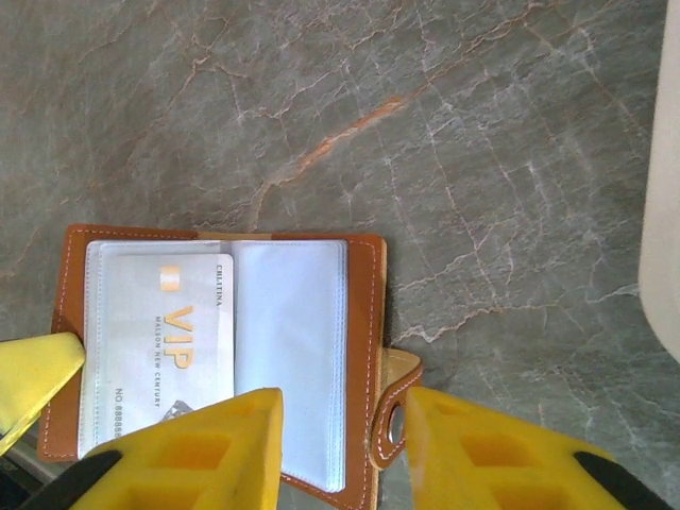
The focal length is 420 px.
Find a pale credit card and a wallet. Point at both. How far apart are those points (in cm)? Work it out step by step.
Pale credit card: at (164, 308), depth ≈ 18.1 cm
Wallet: at (380, 372), depth ≈ 14.7 cm
Gap across the image ≈ 9.4 cm
Depth gap = 18.1 - 14.7 = 3.4 cm
Straight-line distance = √(gap across the image² + depth gap²) = √(9.4² + 3.4²) = 10.0 cm
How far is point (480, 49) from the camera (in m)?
0.139
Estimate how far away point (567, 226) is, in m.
0.121
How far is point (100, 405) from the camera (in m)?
0.178
